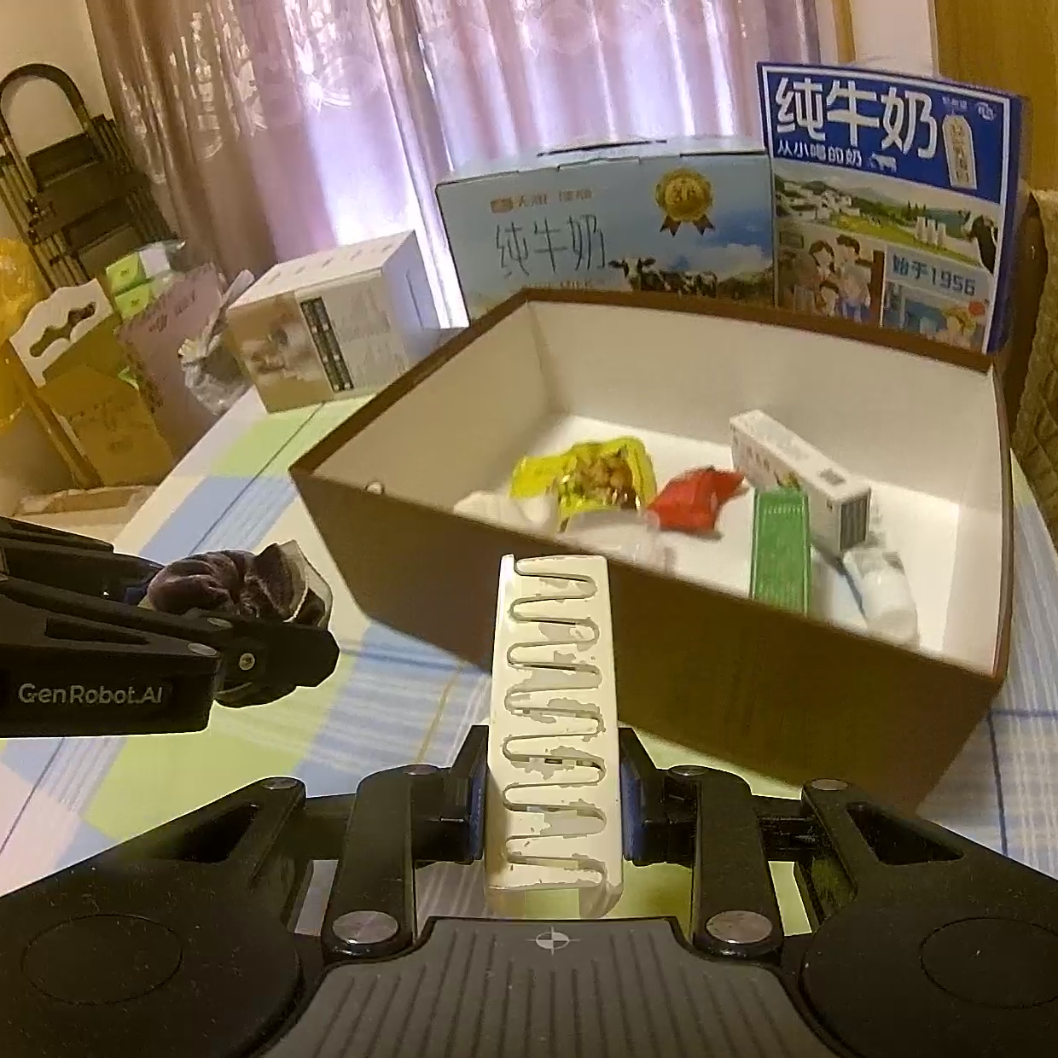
Operator: Now find how far the white ribbed holder seen at (x=555, y=834) is from the box seen at (x=645, y=217). Give it in cm. No need to be exact. Return JSON.
Robot: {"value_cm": 50}
Operator: I'm wondering whether the white ribbed holder seen at (x=555, y=834) is less wide than 5 centimeters. Return JSON.
Robot: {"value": true}
Operator: Which is closer: the white ribbed holder seen at (x=555, y=834), the yellow snack packet seen at (x=593, y=475)? Return JSON.
Robot: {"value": "white ribbed holder"}
Operator: the depth at the box seen at (x=645, y=217) in cm? No need to be exact. Return JSON.
Robot: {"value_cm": 45}
